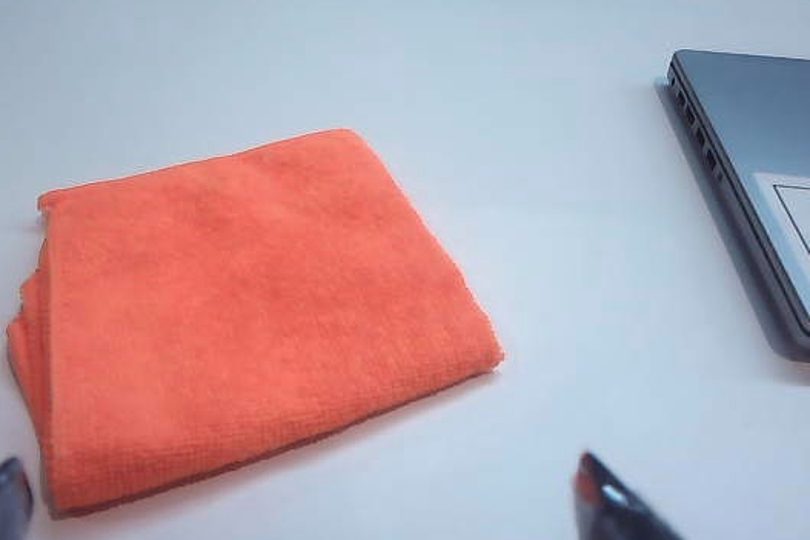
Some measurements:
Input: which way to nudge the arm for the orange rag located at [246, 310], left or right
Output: Left.
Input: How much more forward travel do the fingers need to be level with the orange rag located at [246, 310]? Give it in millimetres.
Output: 142 millimetres.
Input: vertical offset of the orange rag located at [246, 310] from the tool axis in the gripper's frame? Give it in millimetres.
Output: Down: 80 millimetres.
